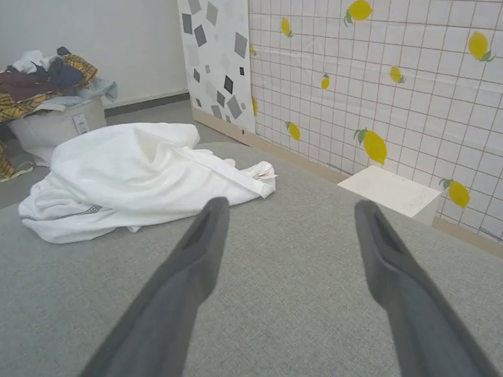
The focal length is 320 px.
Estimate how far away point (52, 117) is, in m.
1.216
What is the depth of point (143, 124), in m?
0.391
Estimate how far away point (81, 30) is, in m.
1.604
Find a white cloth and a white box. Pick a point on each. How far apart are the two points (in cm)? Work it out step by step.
White cloth: at (129, 178), depth ≈ 33.9 cm
White box: at (374, 183), depth ≈ 88.4 cm
Gap in the image plane ≈ 41.7 cm
Depth gap = 88.4 − 33.9 = 54.5 cm
Total distance = √(gap in the image plane² + depth gap²) = √(41.7² + 54.5²) = 68.6 cm
